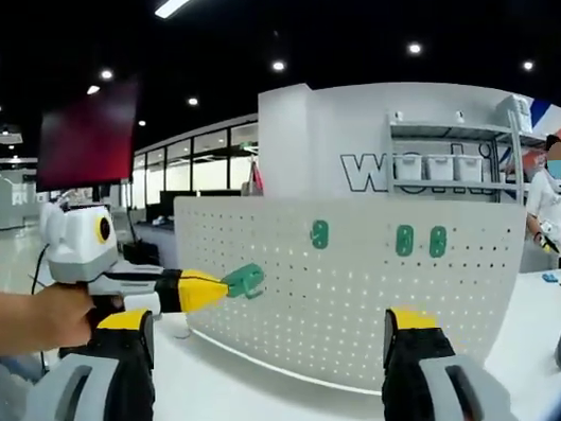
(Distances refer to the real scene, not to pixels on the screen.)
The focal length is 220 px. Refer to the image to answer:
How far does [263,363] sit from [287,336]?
11.7 centimetres

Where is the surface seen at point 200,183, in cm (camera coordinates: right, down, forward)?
(-164.3, -55.0, 442.9)

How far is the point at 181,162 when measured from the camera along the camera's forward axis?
185.30 inches

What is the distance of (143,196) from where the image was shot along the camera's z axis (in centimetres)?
550.7

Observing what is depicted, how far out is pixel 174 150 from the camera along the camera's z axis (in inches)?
190.11

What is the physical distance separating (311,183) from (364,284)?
2.433 meters

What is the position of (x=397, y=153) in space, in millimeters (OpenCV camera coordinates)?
(1380, -667, 2332)

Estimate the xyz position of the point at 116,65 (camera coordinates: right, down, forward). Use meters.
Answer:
(-2.427, -2.194, 2.138)

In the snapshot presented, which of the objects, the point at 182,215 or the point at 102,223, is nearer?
the point at 102,223

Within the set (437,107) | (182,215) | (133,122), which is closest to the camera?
(182,215)

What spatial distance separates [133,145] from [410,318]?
72.3cm

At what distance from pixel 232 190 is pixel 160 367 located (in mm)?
3636

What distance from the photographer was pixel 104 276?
0.499 feet

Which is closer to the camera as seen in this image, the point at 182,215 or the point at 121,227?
the point at 182,215

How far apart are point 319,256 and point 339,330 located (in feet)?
0.455

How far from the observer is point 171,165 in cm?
489.6

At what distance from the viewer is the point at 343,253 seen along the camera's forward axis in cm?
32.7

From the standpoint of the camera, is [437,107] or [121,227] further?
[121,227]

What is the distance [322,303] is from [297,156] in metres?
2.457

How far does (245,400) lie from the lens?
1.004 ft

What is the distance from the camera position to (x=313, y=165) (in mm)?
2708

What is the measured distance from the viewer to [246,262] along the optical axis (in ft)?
1.362

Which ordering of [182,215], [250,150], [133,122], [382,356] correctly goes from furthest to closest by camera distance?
[250,150]
[133,122]
[182,215]
[382,356]
